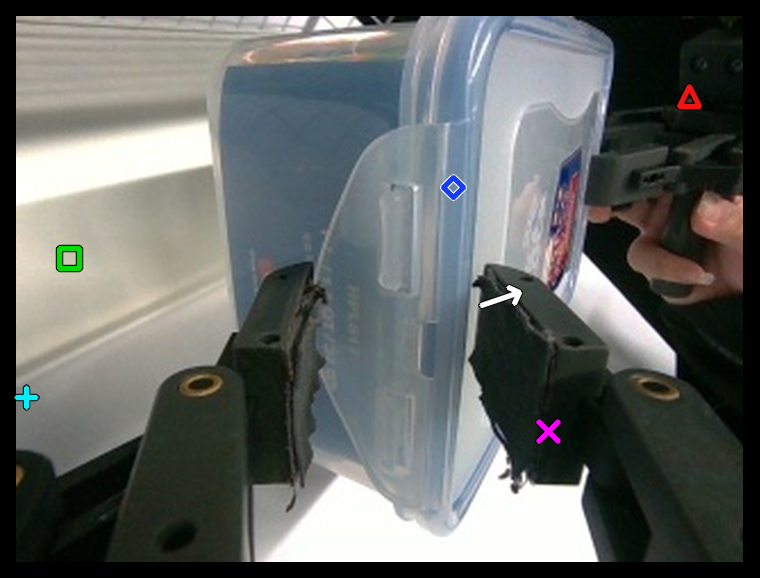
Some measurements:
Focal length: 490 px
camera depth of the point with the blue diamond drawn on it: 8.7 cm
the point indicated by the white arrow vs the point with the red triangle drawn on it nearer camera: The point indicated by the white arrow
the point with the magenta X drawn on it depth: 7.7 cm
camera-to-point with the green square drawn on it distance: 16.3 cm
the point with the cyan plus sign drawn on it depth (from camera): 14.2 cm
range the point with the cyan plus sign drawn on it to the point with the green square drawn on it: 4.8 cm
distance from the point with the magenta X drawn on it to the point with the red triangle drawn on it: 30.0 cm
